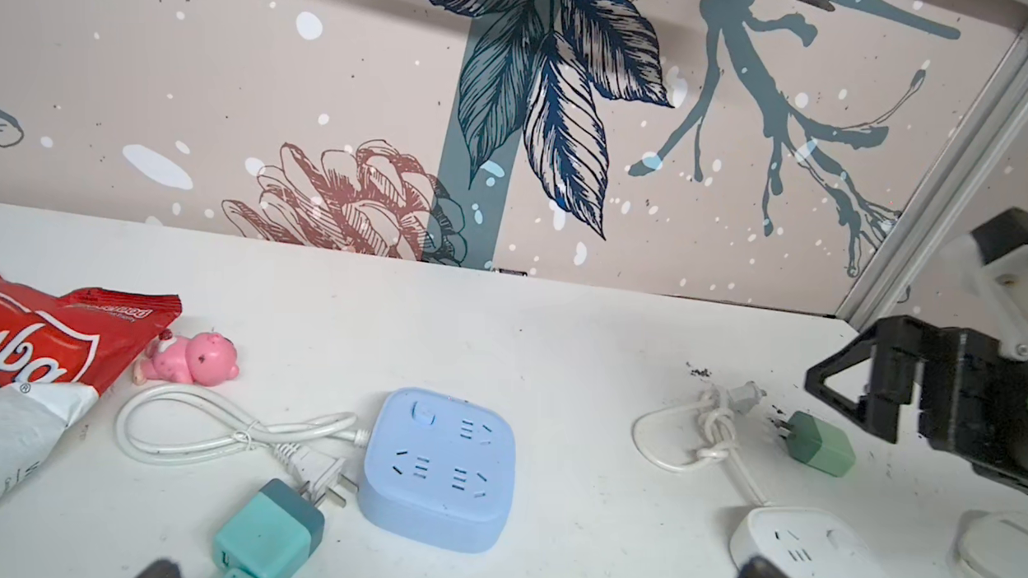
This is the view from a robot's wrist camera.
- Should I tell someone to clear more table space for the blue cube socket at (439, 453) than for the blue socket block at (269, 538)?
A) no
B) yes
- B) yes
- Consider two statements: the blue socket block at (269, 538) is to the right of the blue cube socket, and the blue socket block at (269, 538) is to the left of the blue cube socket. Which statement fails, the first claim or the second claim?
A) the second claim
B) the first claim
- B) the first claim
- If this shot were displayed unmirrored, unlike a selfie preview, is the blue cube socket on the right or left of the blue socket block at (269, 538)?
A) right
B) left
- A) right
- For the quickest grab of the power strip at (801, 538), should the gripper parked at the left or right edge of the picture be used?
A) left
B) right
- B) right
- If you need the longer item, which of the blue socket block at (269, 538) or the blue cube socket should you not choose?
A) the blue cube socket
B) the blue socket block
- B) the blue socket block
